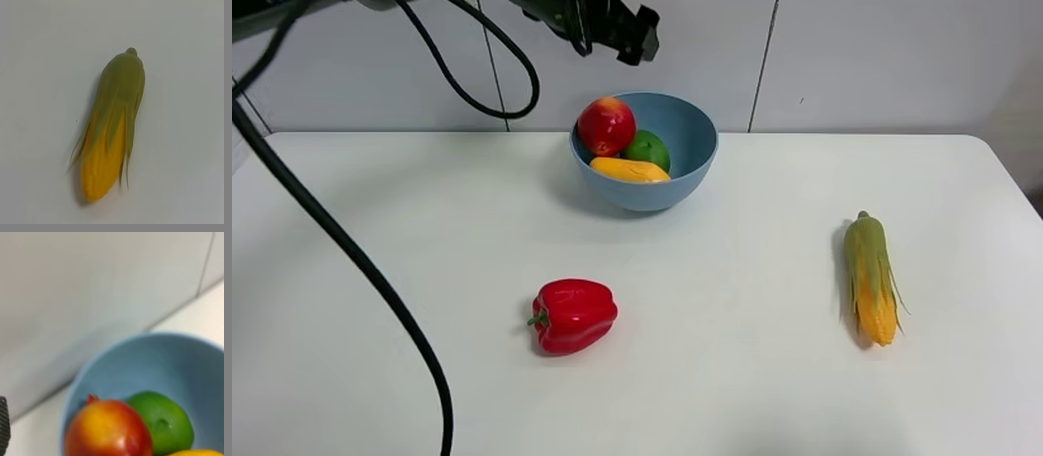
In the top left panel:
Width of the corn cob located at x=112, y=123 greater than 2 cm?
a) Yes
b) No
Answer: a
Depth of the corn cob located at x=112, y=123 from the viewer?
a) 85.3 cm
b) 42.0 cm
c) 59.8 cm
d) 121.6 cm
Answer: b
